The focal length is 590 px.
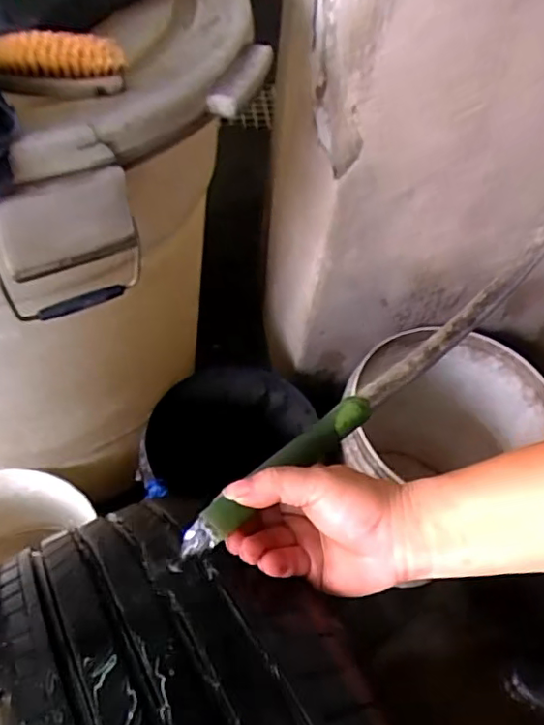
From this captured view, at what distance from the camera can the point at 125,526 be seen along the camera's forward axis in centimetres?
46.8

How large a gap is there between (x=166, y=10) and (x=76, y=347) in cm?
35.9

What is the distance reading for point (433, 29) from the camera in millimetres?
574

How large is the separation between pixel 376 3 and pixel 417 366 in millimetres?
339

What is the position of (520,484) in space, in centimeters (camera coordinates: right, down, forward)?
(14.8, 7.3, 34.6)

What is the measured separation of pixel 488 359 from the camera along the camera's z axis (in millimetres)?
909

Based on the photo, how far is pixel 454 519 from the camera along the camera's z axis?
1.155 ft

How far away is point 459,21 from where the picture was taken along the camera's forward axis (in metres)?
0.573

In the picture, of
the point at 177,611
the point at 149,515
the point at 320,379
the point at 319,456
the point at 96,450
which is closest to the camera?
the point at 177,611

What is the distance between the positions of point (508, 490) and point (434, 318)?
59.1cm

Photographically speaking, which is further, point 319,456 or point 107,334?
point 107,334

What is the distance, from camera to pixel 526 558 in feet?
1.128

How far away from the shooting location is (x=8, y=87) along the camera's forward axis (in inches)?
18.32

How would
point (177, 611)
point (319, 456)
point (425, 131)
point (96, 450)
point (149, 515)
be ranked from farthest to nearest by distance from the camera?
1. point (96, 450)
2. point (425, 131)
3. point (149, 515)
4. point (319, 456)
5. point (177, 611)

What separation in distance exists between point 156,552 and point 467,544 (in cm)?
20.6

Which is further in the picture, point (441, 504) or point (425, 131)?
point (425, 131)

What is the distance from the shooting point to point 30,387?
71.2 cm

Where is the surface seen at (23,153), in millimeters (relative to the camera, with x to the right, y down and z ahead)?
(-176, -148, 439)

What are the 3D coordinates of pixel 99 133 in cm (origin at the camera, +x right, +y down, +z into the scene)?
(-12.9, -17.1, 46.3)

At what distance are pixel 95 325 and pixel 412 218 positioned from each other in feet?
1.333

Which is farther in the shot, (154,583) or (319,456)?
(319,456)

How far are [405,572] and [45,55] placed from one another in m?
0.455

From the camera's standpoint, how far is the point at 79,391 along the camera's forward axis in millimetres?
757
